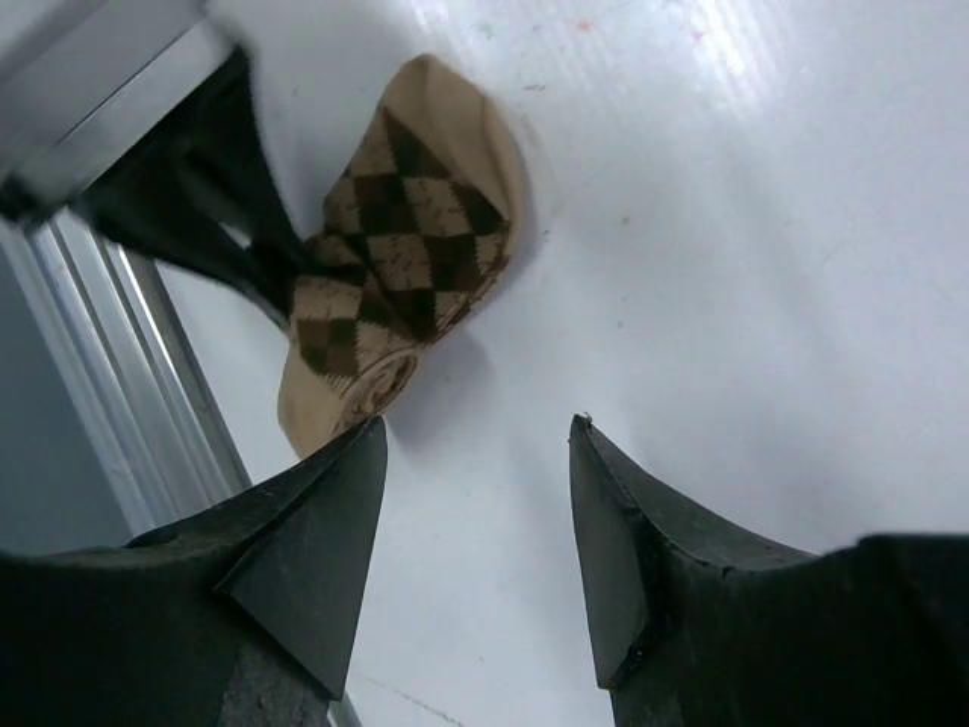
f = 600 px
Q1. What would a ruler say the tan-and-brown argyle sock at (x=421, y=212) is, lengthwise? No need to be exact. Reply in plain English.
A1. Based on the photo, the length of the tan-and-brown argyle sock at (x=421, y=212) is estimated at 6 in.

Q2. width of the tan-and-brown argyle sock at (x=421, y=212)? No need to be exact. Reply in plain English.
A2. The real width of the tan-and-brown argyle sock at (x=421, y=212) is roughly 3 in.

